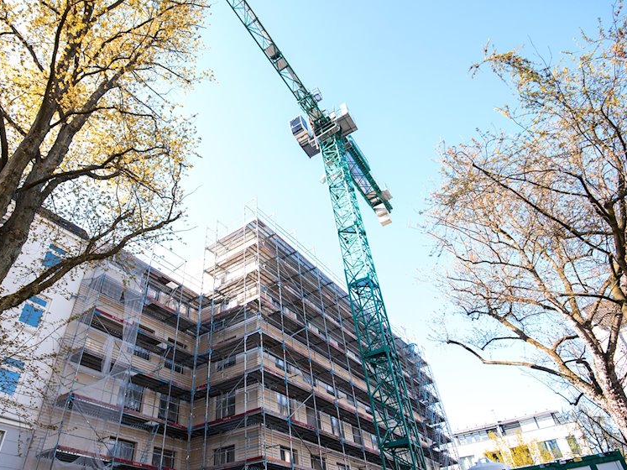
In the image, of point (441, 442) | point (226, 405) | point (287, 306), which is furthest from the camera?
point (441, 442)

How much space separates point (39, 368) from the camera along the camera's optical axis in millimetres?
13257

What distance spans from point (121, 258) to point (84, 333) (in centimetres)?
638

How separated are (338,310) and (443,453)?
14.3 metres

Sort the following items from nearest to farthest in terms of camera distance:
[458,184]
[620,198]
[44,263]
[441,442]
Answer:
[620,198]
[458,184]
[44,263]
[441,442]

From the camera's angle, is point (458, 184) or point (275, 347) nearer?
point (458, 184)

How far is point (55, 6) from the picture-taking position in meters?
8.83

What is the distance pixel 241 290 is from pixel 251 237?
3.38m

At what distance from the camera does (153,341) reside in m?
18.1

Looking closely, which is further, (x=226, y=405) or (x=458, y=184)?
(x=226, y=405)

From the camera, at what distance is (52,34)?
8406mm

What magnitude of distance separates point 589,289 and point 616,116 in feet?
14.4

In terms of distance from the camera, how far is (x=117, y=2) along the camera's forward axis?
25.4 feet

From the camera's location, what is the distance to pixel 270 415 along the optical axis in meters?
16.6

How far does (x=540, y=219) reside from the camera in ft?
30.9

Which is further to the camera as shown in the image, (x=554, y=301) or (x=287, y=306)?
(x=287, y=306)

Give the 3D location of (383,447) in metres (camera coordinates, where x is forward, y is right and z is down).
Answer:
(19.25, 3.19, 10.01)

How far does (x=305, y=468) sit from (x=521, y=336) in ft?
40.5

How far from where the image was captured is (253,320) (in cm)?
1968

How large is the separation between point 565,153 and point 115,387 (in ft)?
50.7

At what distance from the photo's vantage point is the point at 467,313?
1036 centimetres

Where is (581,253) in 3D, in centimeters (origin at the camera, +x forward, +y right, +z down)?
(958, 591, 41)

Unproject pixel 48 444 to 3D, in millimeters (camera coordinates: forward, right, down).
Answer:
(12633, -8913, 7044)
